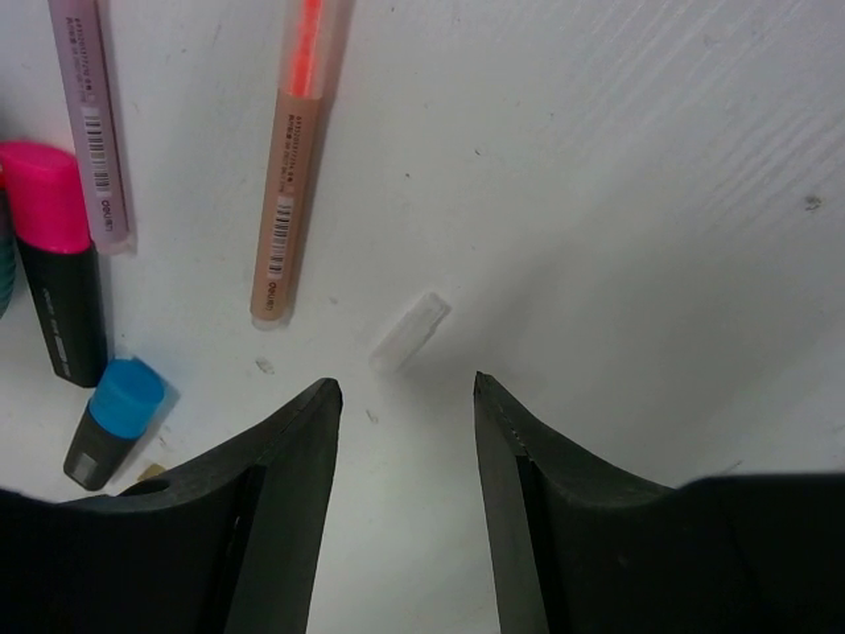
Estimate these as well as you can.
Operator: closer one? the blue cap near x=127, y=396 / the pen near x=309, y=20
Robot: The pen.
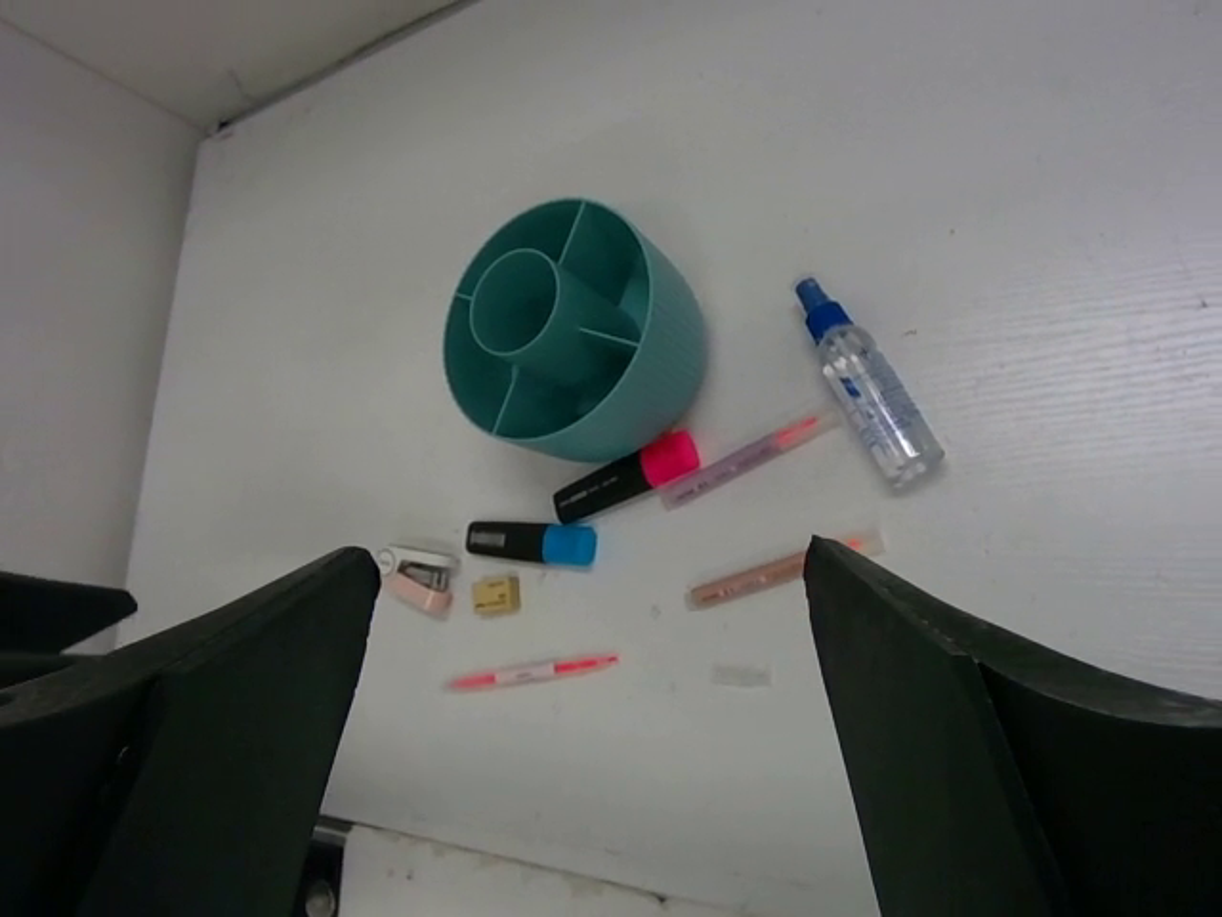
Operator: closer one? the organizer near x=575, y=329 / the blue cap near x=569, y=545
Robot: The organizer.
